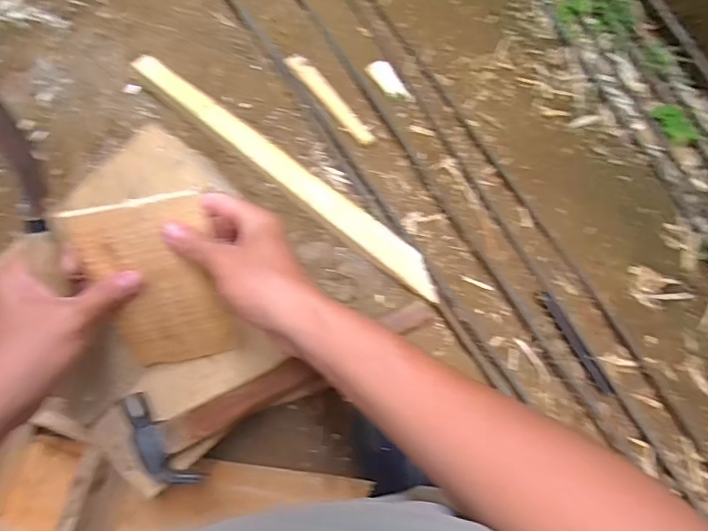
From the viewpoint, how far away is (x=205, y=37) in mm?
624

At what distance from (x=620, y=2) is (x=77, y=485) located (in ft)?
2.900

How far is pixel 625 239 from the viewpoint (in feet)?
1.988

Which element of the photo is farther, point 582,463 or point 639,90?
point 639,90

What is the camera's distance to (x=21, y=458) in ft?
1.784

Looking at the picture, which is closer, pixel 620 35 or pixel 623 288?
pixel 623 288

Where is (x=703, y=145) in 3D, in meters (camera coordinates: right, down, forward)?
(0.453, -0.155, 0.631)

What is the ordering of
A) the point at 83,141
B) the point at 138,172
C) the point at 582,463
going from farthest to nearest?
the point at 83,141 > the point at 138,172 > the point at 582,463

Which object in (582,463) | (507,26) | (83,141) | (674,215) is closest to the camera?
(582,463)

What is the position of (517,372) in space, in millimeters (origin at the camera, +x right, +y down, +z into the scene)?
(196, 128, 581)

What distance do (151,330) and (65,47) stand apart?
416 millimetres

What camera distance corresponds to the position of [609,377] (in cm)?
57.1

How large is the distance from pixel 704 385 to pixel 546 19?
0.523 metres

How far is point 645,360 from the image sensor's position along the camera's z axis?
0.575m

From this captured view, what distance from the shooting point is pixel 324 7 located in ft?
2.203

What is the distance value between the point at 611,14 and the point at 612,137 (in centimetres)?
18.4

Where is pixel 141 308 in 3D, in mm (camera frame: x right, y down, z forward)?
(-174, 36, 399)

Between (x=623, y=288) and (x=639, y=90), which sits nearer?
(x=623, y=288)

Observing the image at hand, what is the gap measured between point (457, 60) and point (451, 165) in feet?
0.511

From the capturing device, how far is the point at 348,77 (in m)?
0.643

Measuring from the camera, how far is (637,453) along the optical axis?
55.7 centimetres

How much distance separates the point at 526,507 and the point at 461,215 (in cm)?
42.4

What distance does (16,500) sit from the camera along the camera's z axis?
0.537 meters
